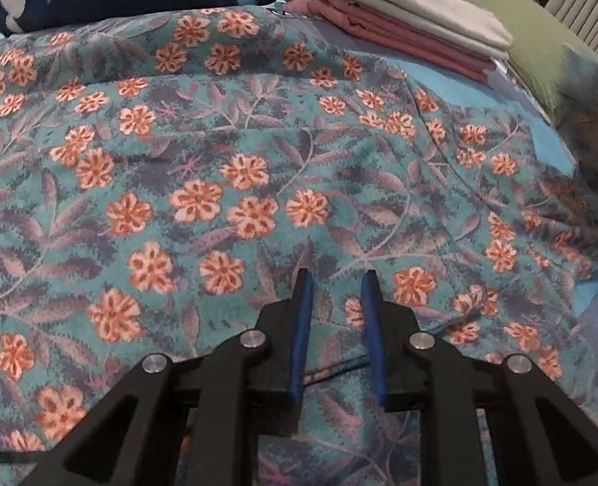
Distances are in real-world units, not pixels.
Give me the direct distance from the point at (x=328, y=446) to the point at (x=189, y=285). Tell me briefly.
About 7 cm, straight-line.
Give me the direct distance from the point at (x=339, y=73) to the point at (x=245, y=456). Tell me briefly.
About 20 cm, straight-line.
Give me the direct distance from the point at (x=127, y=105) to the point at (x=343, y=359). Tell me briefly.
About 15 cm, straight-line.
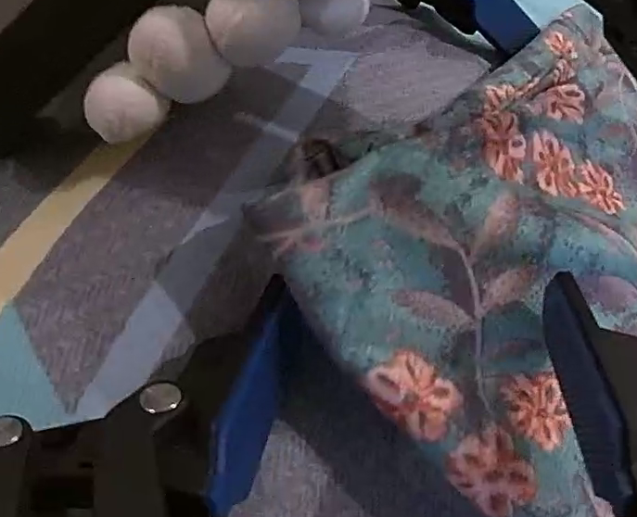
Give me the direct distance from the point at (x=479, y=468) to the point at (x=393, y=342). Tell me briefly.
About 3 cm, straight-line.
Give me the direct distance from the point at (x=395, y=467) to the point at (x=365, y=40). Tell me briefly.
About 13 cm, straight-line.
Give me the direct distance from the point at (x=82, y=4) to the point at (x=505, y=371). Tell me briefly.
About 11 cm, straight-line.
